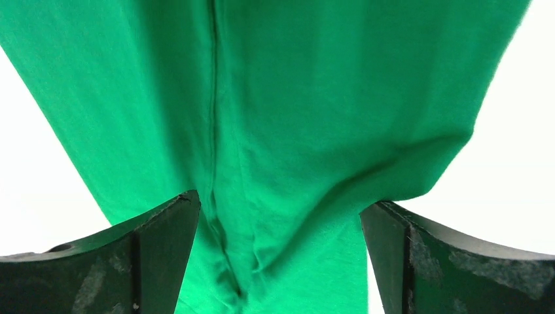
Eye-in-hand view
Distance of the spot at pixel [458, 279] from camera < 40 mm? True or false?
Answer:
False.
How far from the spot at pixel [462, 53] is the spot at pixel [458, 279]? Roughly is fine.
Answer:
81 mm.
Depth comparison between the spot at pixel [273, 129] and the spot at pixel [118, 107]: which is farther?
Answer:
The spot at pixel [118, 107].
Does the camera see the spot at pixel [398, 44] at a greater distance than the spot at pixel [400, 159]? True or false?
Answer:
False.
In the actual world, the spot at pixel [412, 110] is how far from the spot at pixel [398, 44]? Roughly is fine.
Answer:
27 mm.
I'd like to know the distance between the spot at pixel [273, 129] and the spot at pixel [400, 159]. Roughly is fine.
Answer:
60 mm.
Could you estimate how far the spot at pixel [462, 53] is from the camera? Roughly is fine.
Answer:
102 mm.
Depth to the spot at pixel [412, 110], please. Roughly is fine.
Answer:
116 mm.
